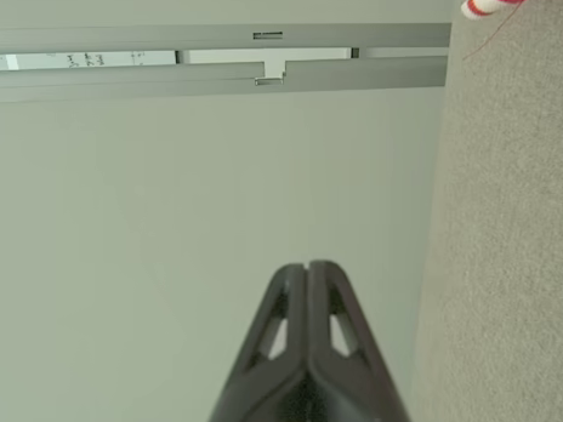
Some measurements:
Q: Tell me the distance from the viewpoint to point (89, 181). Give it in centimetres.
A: 77.3 centimetres.
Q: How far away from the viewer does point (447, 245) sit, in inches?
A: 15.9 inches.
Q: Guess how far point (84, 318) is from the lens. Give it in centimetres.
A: 86.7 centimetres.
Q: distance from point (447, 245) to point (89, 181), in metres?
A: 0.518 metres.
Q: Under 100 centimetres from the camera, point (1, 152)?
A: Yes.
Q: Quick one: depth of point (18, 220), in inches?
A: 31.1 inches.
